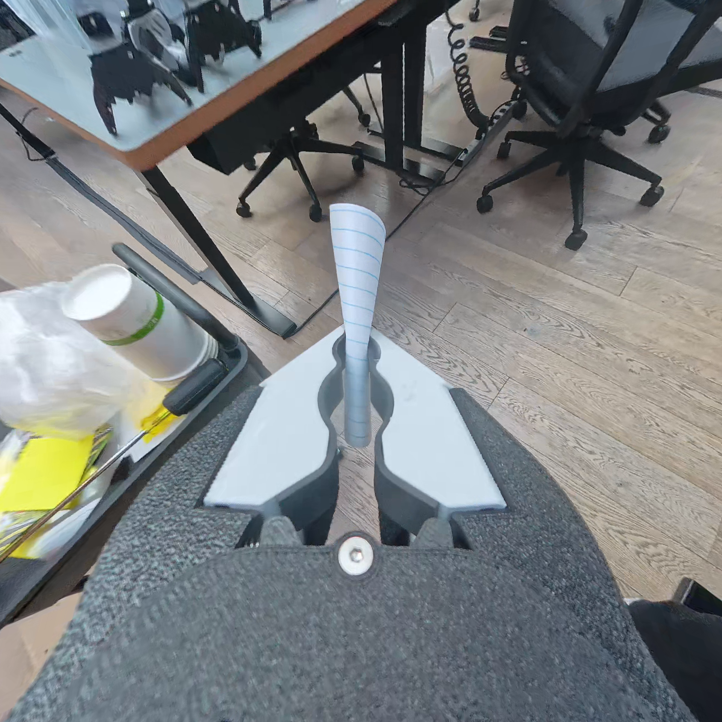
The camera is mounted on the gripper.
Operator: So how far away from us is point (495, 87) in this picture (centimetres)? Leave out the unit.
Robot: 175.7
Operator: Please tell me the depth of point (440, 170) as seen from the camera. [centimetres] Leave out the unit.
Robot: 144.7
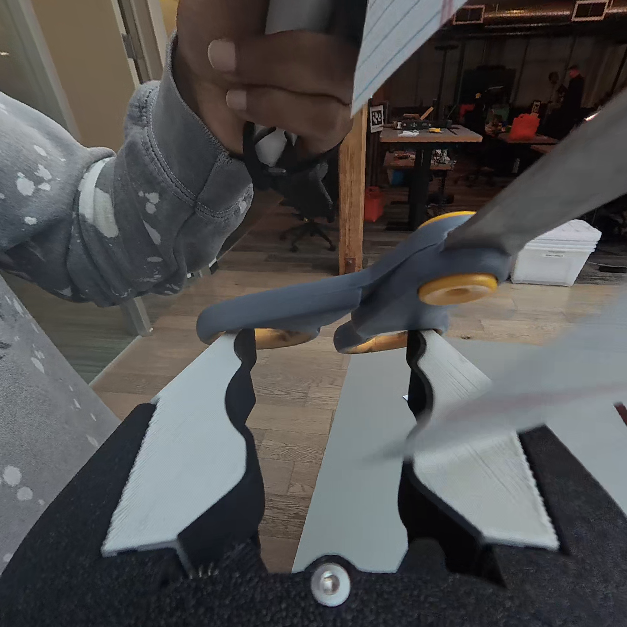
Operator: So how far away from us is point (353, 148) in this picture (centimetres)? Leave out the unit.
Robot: 262.5
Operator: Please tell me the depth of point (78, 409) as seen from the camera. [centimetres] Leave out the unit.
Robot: 27.5
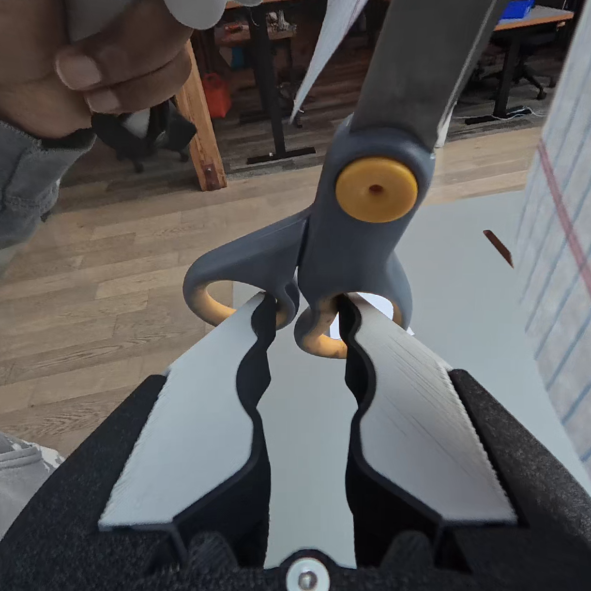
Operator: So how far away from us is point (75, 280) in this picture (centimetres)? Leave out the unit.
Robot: 233.7
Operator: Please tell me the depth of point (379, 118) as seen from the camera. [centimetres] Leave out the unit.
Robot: 7.9
